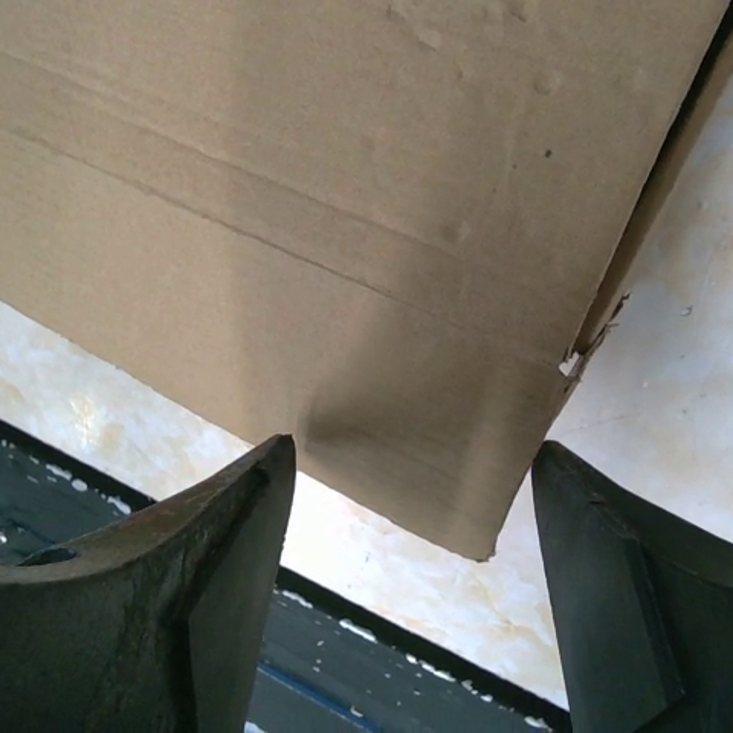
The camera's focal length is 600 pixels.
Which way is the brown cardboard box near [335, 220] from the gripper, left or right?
left
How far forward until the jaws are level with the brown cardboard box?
~2.5 cm
